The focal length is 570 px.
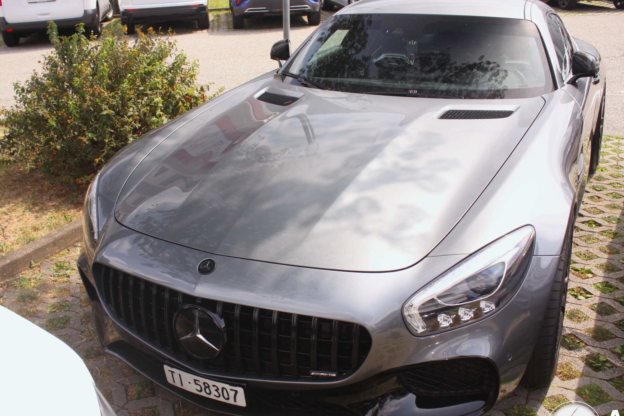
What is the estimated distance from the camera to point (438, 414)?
2072 millimetres

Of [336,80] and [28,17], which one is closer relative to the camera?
[336,80]

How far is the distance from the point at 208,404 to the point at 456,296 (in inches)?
41.3

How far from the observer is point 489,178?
239 centimetres

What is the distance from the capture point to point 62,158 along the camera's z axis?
467 cm

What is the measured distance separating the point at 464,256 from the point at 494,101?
1.34 m

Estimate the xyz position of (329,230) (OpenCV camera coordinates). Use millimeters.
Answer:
(64, 87, 2172)

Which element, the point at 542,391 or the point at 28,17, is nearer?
the point at 542,391

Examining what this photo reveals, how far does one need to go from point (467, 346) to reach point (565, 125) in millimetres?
1490

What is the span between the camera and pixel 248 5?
481 inches

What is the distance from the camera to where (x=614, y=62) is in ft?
29.1

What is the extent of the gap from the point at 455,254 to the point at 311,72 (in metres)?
2.03

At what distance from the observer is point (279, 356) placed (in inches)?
80.5

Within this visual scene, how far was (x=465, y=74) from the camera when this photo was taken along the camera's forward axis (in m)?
3.32

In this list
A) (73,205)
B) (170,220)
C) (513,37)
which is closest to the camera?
(170,220)

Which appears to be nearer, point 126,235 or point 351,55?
point 126,235

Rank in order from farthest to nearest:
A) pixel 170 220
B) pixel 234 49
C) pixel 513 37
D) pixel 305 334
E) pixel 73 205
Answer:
pixel 234 49
pixel 73 205
pixel 513 37
pixel 170 220
pixel 305 334

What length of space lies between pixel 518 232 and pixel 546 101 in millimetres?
1244

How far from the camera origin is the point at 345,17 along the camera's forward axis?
404 cm

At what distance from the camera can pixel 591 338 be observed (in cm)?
294

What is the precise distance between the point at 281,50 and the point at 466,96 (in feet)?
5.55

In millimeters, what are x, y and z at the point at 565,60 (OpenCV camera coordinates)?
(1618, -945, 3686)

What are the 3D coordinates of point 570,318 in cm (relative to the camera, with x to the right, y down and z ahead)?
(139, 59, 310)
